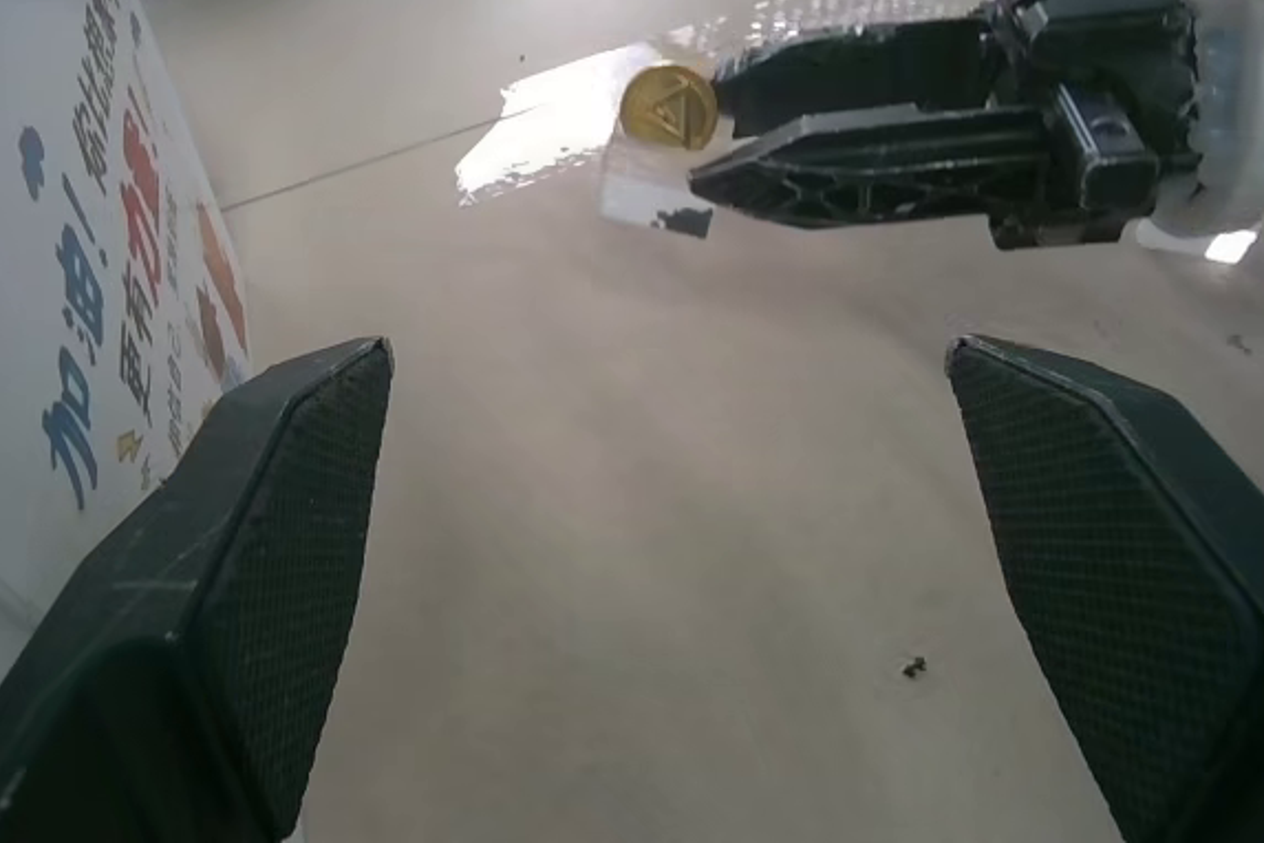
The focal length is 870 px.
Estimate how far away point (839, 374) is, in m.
0.243
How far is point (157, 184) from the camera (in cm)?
17.6
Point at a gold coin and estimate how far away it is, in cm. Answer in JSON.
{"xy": [671, 107], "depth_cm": 22.4}
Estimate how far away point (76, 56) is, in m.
0.139
